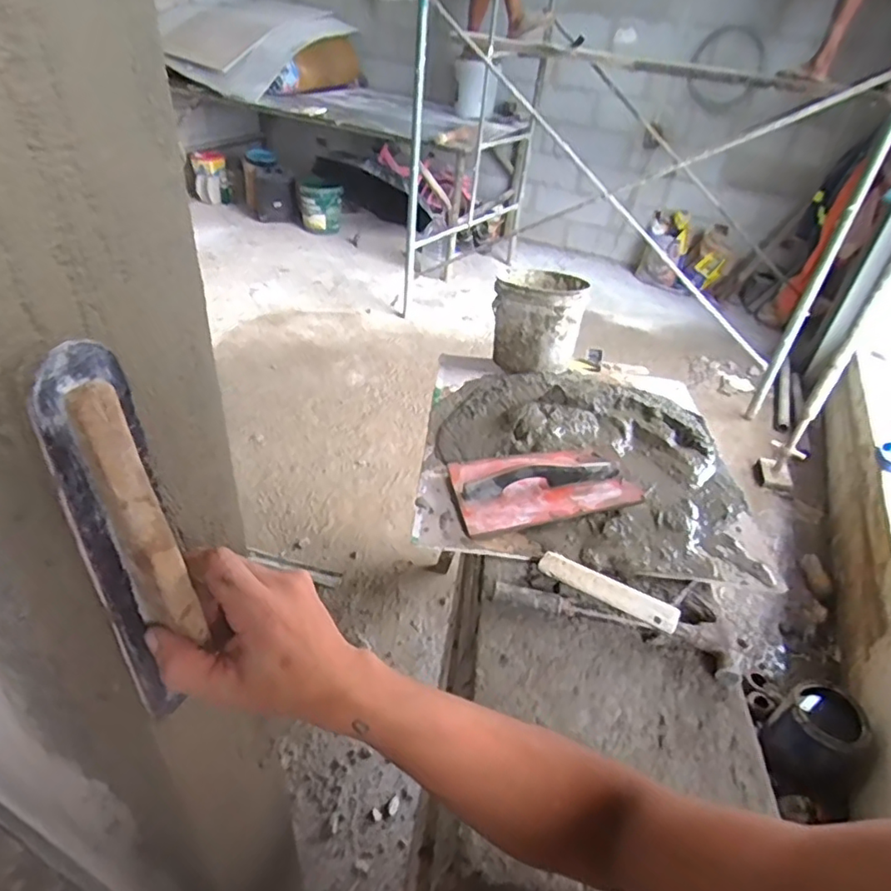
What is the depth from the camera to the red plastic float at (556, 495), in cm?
95.8
